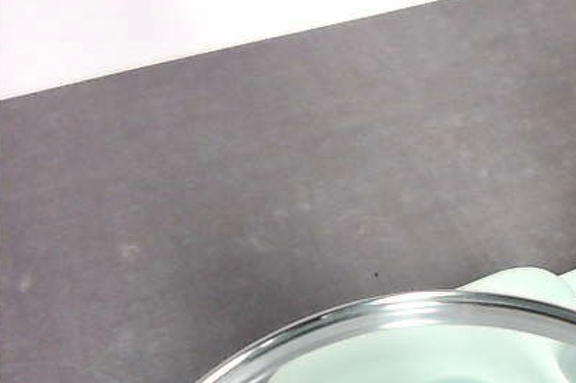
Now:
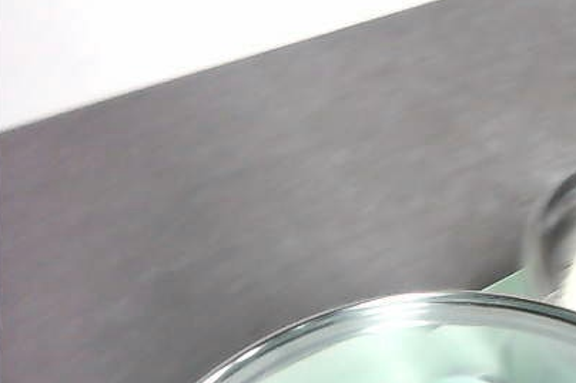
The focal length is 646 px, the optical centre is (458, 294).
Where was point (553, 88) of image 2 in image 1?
out of view
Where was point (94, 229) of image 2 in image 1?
[226, 169]
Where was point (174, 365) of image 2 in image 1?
[301, 302]
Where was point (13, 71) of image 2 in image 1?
[157, 10]
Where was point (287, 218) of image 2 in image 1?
[405, 175]
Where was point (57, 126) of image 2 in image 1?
[190, 68]
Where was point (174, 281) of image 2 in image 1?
[300, 224]
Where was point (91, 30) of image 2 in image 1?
out of view
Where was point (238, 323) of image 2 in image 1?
[360, 270]
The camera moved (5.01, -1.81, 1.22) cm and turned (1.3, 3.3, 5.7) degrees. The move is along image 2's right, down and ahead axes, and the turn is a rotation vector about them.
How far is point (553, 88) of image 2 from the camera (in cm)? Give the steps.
Same point in image 1: out of view, so can't triangulate
Depth ≈ 60.2 cm
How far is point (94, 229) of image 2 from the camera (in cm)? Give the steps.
Same point in image 1: (226, 169)
Lens distortion: small
Without the rotation = (226, 169) rotated by (-1.3, -3.3, -5.7) degrees = (173, 207)
Disparity in x = 173 - 94 = 79 px
Pixels from centre = 173 - 458 = -285 px
Depth = (focal length * move right - pixels from centre * move ahead) / disparity = (646 * 5.01 - (-285) * 1.22) / 79 = (3236.46 - (-347.7)) / 79 = 3584.16 / 79 = 45.4 cm
